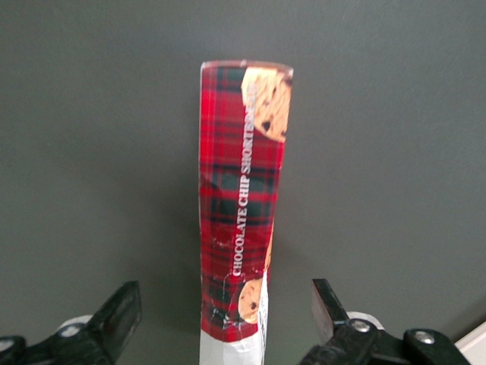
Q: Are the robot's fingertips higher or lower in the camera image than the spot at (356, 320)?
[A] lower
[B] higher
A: [B]
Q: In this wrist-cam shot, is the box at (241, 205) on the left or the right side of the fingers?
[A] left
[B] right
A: [B]
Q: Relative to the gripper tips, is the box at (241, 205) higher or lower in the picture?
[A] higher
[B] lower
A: [A]
